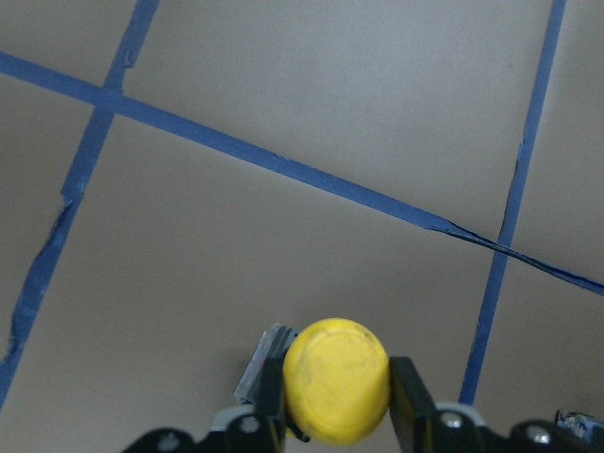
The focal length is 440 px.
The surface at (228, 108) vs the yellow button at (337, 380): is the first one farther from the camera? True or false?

True

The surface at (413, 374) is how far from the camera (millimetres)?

Its depth is about 142 mm.

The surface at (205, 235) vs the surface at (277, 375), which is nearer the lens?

the surface at (277, 375)

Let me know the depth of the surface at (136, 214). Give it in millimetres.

It's about 216 mm away.

